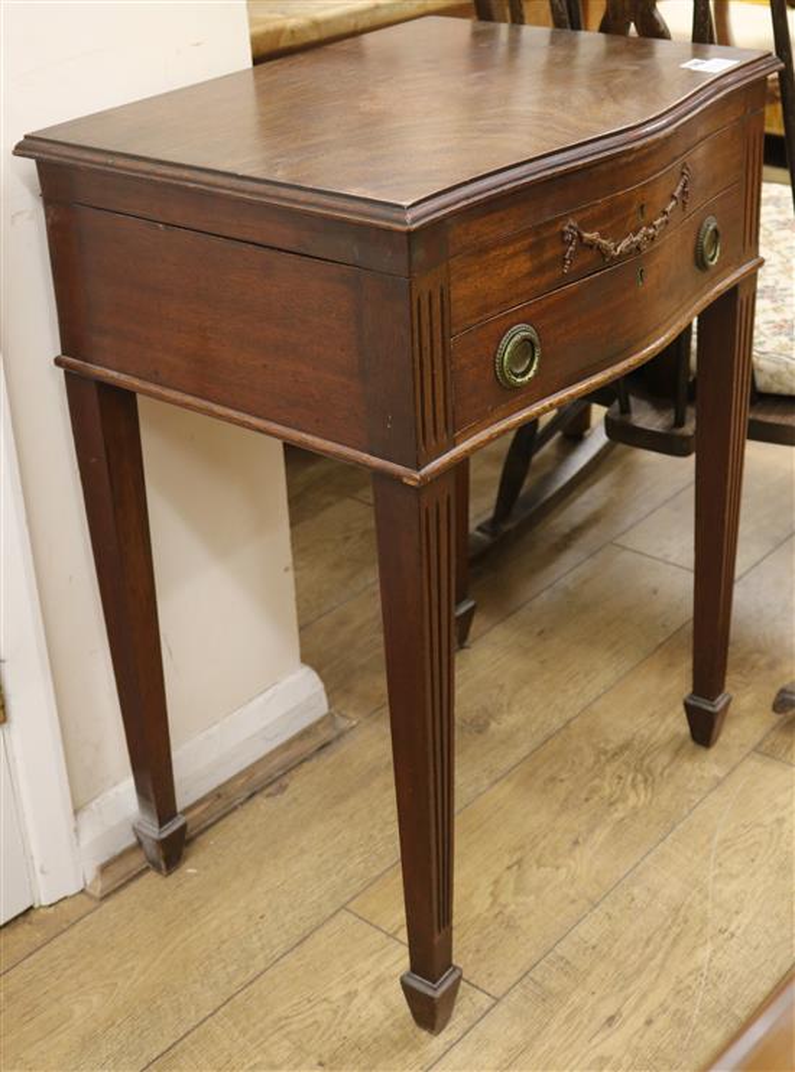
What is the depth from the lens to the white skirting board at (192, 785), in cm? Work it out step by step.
Opposite edges: (79, 853), (319, 677)
Real size parallel to the image plane ≈ 36.6 cm
Apparent size = √((319 - 79)² + (853 - 677)²) = 298 px
Focal length ≈ 1460 px
Depth = focal length × real size / apparent size = 1460 × 36.6 / 298 = 179.3 cm
